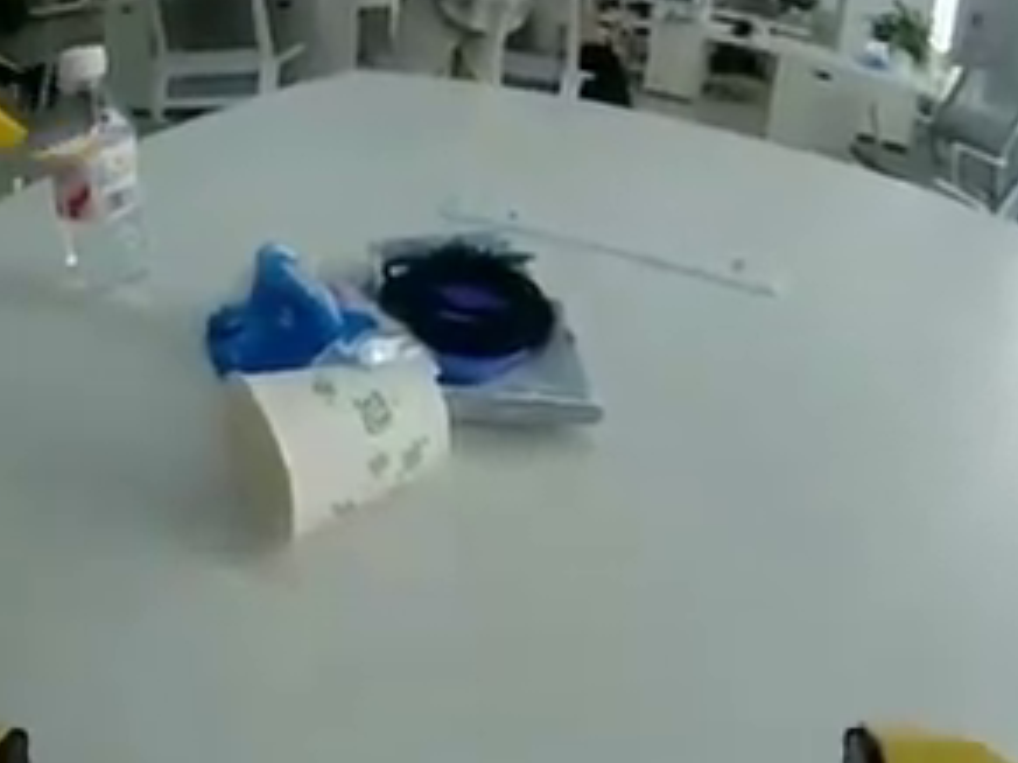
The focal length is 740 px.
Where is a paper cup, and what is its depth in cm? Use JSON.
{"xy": [330, 442], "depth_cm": 29.1}
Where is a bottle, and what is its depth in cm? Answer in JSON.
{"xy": [89, 152], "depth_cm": 41.6}
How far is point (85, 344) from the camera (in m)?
0.435
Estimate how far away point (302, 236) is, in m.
0.582
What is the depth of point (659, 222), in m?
0.645
